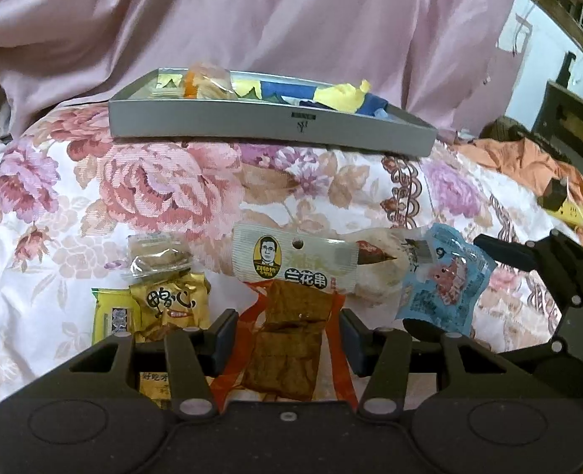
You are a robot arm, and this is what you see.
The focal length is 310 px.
- Tell me the distance from the camera to the spot at pixel [397, 112]. (Unit: millimeters) Number only.
= 401
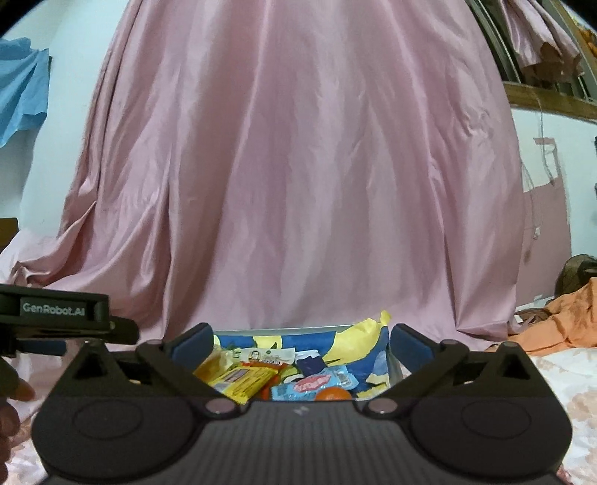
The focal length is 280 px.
- Tell me the distance from the camera to the spot at pixel [87, 261]. (Unit: millimeters) Number only.
= 508
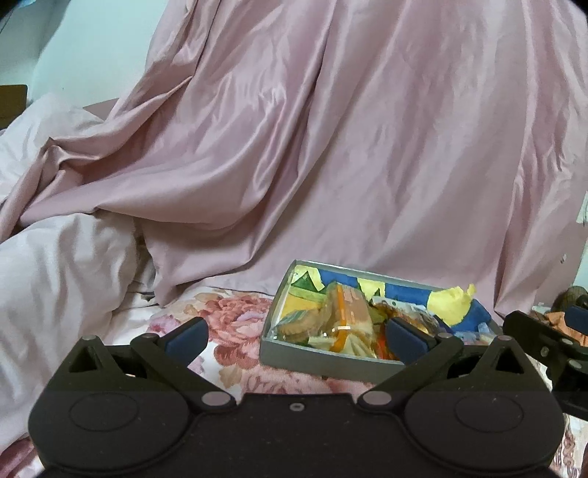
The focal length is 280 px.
- Tell me the distance from the camera to the spot at pixel [316, 108]. (Unit: millimeters) Number only.
= 390
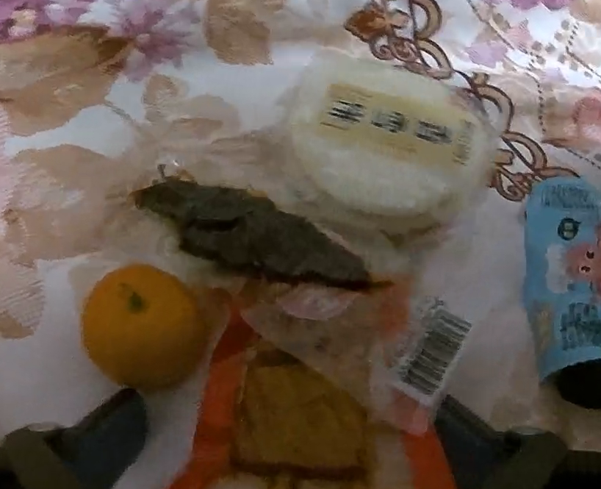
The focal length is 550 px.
- Tell me the distance from the camera to the spot at pixel [30, 157]. (Unit: millimeters) Number only.
= 194
